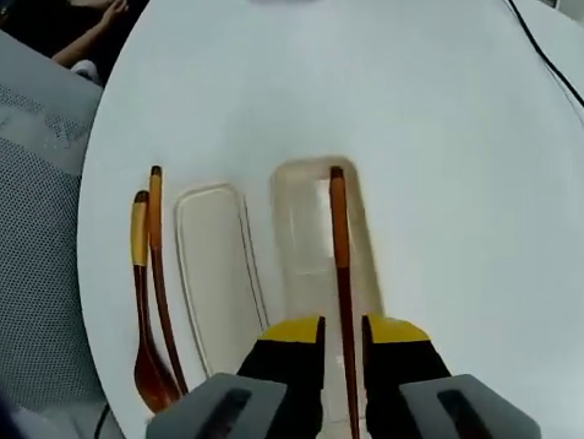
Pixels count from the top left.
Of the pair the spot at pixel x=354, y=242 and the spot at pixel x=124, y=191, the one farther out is the spot at pixel x=124, y=191.
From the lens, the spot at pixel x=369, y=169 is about 0.16 m away.
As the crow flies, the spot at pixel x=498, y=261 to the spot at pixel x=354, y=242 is 0.11 m.
